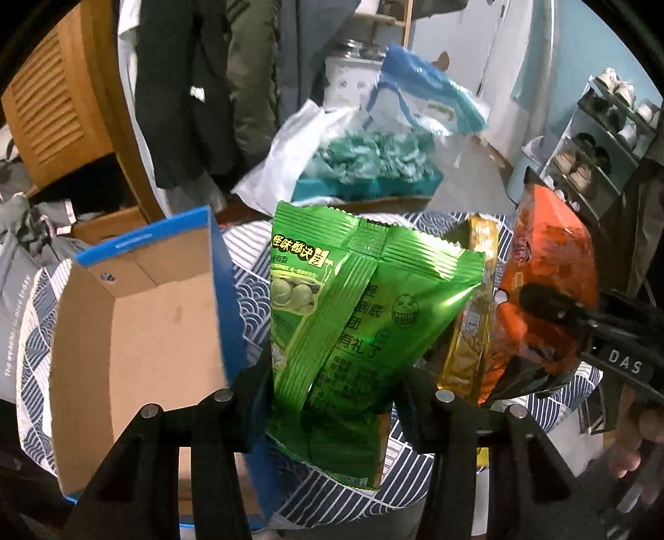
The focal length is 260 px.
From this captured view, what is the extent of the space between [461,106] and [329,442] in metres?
0.500

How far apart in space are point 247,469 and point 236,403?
0.103 m

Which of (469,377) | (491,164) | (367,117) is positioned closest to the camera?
(469,377)

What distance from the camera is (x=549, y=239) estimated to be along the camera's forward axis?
4.92 inches

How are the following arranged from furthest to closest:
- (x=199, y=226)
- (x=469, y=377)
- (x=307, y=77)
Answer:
(x=307, y=77) > (x=199, y=226) > (x=469, y=377)

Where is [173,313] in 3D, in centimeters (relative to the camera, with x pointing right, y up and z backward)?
(-21.4, -5.7, -29.9)

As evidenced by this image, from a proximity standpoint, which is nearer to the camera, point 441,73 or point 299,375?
point 299,375

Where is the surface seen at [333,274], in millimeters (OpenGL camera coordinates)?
(1, -1, -80)

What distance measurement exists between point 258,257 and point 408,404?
0.304m

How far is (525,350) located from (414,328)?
11.7 cm

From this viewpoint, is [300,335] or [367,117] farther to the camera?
[367,117]

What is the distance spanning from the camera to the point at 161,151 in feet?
1.335

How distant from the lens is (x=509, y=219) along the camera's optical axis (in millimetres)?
431

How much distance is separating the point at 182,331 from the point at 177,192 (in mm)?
475

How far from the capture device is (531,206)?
0.135m

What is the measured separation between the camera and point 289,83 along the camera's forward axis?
394 millimetres

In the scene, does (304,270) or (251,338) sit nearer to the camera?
(304,270)

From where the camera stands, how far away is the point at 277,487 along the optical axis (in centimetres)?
17.2

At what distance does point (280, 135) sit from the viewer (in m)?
0.431

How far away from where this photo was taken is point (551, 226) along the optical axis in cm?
12.3

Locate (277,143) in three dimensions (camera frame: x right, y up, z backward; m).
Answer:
(-0.101, 0.237, -0.437)

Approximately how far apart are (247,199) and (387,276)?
47.5cm

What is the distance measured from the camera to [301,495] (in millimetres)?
184
